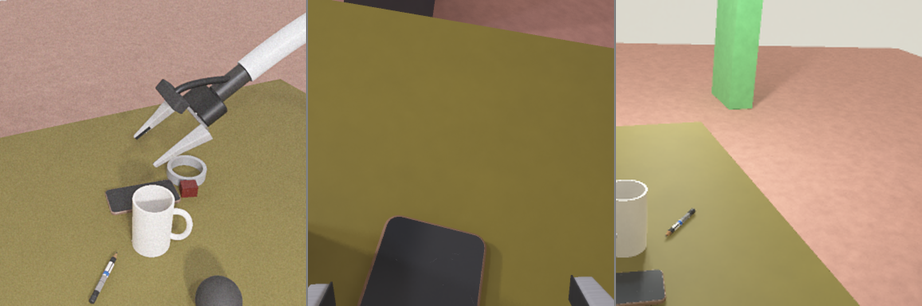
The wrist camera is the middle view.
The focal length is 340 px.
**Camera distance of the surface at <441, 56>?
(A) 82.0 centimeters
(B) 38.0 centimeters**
B

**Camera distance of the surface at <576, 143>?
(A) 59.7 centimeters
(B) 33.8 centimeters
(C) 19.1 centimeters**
B

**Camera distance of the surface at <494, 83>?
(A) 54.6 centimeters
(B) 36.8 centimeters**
B

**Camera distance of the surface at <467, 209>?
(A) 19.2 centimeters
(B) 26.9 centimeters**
B

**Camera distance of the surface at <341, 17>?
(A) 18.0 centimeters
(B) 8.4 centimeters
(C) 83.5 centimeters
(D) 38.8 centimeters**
D

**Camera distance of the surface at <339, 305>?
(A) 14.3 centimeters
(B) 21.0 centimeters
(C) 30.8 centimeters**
B

